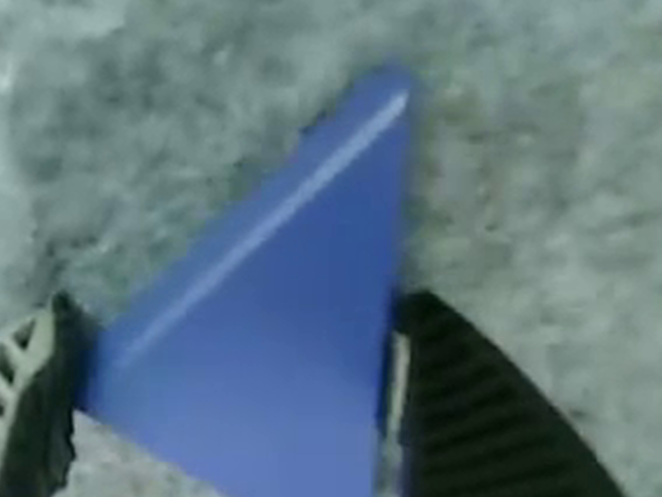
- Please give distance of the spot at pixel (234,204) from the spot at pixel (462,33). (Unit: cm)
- Close to 2.9 centimetres.
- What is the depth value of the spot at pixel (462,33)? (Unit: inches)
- About 4.1 inches from the camera.
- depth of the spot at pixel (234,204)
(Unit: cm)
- Its depth is about 11.2 centimetres.
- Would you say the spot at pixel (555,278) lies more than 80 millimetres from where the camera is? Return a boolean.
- True
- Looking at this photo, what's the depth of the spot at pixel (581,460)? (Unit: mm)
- 100 millimetres, roughly.
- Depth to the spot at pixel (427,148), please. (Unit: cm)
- About 11.1 centimetres.
